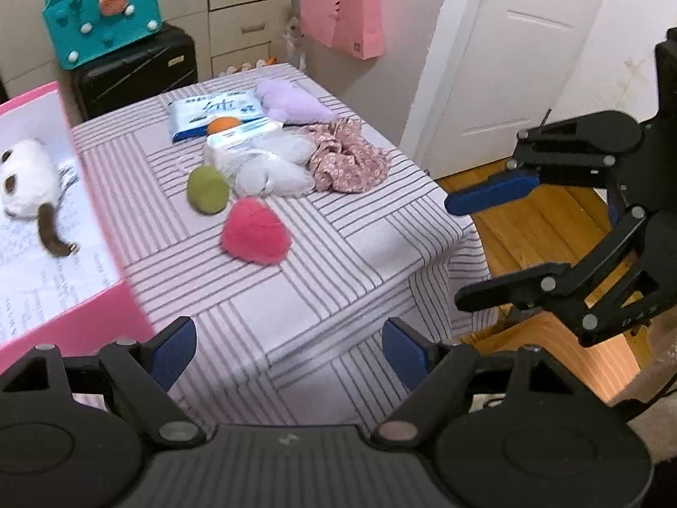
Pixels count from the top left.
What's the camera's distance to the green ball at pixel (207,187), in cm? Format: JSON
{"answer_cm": 34.7}
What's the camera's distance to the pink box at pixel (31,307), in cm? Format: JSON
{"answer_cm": 28.3}
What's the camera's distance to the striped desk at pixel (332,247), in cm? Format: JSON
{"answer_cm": 35.3}
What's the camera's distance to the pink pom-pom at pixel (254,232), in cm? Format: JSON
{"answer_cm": 31.2}
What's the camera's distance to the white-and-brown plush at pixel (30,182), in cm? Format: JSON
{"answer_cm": 30.8}
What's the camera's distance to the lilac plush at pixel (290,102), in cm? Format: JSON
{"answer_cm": 43.5}
